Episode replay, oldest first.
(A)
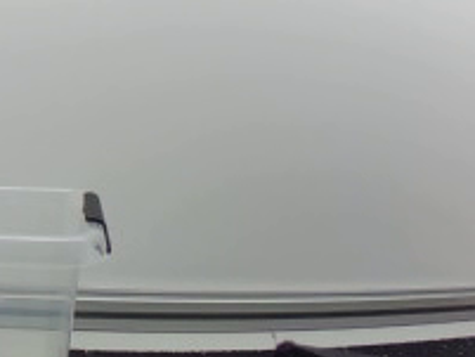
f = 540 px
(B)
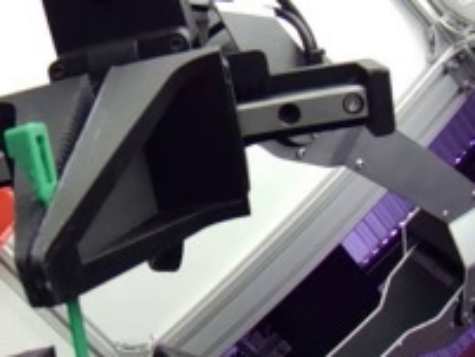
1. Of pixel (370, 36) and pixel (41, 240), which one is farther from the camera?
Pixel (370, 36)
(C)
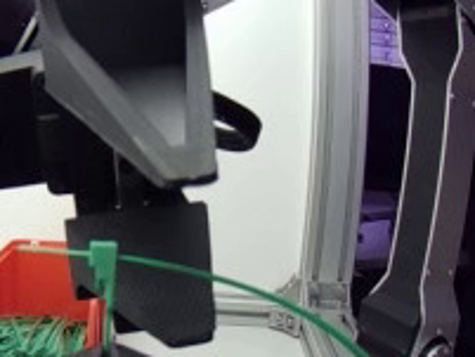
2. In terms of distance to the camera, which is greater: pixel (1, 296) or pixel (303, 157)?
Pixel (303, 157)
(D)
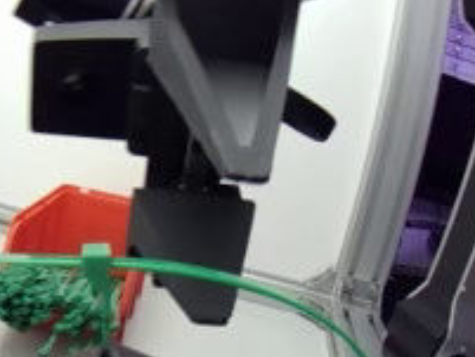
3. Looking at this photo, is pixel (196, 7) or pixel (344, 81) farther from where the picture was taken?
Pixel (344, 81)
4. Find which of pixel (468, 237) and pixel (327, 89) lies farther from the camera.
Pixel (327, 89)
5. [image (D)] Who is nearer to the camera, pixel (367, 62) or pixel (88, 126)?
Pixel (88, 126)
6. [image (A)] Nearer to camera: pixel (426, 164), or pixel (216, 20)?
Pixel (216, 20)
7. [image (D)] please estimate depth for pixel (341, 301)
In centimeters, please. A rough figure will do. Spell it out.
Seventy-eight centimetres
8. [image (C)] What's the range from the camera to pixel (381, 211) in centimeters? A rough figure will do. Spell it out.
One hundred eighty centimetres
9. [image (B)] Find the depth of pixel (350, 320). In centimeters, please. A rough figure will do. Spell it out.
One hundred ninety-six centimetres
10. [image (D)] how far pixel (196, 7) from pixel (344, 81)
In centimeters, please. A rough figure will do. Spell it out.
Sixty-four centimetres
